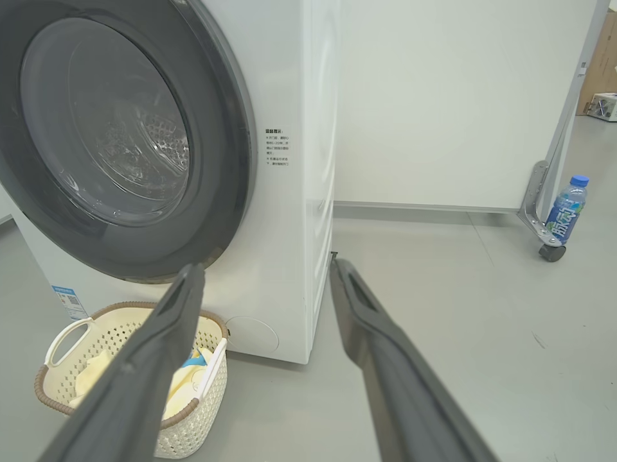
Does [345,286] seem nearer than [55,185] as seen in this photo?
Yes

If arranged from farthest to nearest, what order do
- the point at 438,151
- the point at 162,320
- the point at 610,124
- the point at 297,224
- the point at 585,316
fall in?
the point at 610,124 → the point at 438,151 → the point at 585,316 → the point at 297,224 → the point at 162,320

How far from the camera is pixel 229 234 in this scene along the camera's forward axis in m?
0.42

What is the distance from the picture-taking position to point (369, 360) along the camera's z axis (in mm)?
81

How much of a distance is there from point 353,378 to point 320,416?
9.7 cm

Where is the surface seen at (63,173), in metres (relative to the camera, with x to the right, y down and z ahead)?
(-0.417, -0.099, 0.489)

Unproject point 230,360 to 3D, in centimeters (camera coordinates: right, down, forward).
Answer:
(-16.0, 26.5, 63.6)

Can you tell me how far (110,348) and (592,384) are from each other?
89.1cm

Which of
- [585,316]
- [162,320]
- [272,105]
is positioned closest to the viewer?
[162,320]

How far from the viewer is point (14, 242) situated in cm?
104.6

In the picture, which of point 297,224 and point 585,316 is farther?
point 585,316

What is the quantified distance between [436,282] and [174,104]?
0.74 meters

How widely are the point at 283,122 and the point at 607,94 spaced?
9.456 ft

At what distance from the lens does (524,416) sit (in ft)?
1.85

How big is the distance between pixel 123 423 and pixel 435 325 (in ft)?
2.52

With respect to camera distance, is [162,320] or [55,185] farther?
[55,185]

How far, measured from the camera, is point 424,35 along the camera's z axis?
0.85m

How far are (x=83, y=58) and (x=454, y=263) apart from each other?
95.0 cm

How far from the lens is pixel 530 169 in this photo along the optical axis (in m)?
0.99

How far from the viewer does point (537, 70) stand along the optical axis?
2.844 feet

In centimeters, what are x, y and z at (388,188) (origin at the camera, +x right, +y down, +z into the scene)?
(25.5, -13.8, 107.7)

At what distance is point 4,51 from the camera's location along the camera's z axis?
0.38 metres

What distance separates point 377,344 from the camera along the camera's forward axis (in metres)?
0.08
